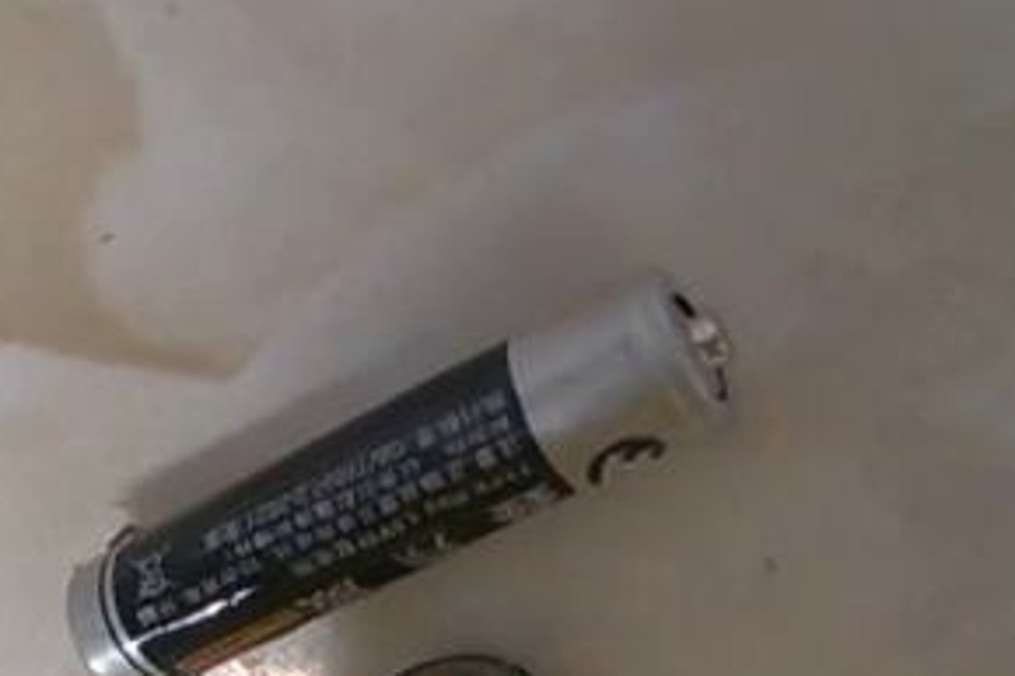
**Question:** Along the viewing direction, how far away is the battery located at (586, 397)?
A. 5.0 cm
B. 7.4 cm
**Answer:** B

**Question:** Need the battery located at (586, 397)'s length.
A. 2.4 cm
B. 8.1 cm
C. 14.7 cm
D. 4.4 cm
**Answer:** D

